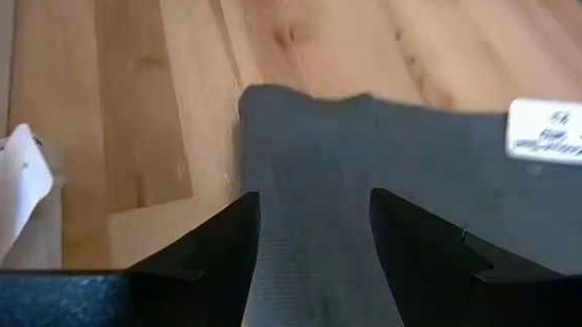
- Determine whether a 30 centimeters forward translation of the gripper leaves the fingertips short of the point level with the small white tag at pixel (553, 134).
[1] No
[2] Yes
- 1
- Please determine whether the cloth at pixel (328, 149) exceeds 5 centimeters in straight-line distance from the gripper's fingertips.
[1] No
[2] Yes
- 2
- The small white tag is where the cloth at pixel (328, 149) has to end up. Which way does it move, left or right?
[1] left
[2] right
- 2
